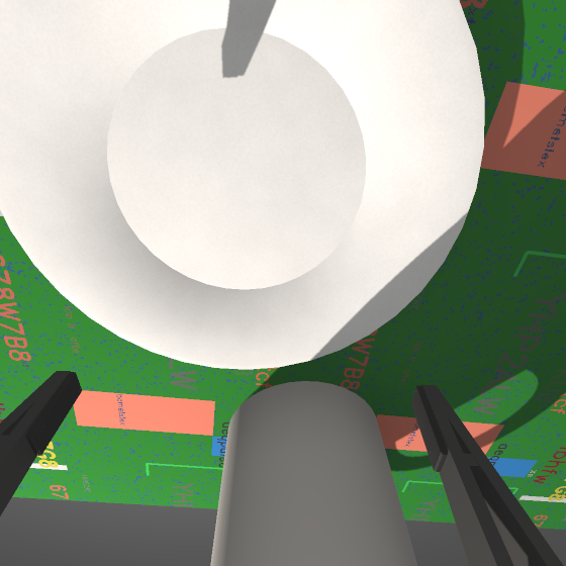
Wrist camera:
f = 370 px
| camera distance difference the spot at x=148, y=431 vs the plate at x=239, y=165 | 7.6 cm. |
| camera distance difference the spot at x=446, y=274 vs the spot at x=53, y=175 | 3.4 cm. |
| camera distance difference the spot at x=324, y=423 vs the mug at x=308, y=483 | 2.4 cm. |
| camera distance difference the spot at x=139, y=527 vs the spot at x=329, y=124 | 153.4 cm. |
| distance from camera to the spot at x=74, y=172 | 12.6 cm. |
